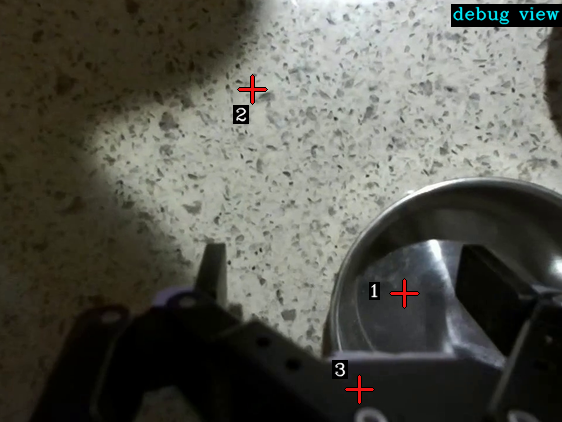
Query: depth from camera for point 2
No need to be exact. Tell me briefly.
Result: Approximately 205 mm.
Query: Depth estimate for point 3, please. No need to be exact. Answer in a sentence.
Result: It's about 78 mm away.
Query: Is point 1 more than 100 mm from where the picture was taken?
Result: Yes
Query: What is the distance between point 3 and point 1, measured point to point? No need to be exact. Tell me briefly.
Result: ~132 mm
